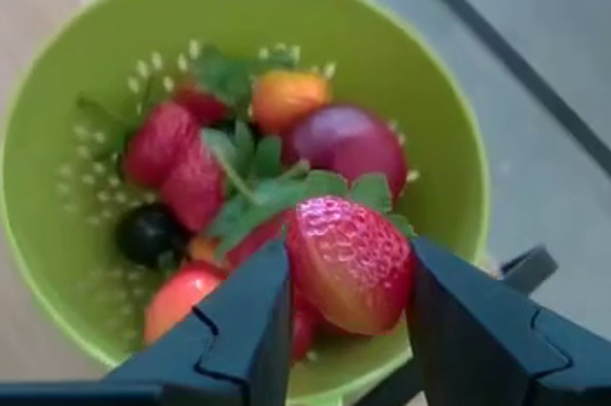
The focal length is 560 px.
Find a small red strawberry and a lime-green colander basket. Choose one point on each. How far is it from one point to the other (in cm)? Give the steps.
Small red strawberry: pixel (192, 97), depth ~ 21.1 cm
Lime-green colander basket: pixel (231, 4), depth ~ 21.3 cm
Difference in the image plane ~ 3.8 cm
Depth difference = 21.3 - 21.1 = 0.2 cm
Straight-line distance = sqrt(difference in the image plane**2 + depth difference**2) = sqrt(3.8**2 + 0.2**2) = 3.8 cm
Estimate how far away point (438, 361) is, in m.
0.089
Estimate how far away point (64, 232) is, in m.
0.180
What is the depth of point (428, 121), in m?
0.206
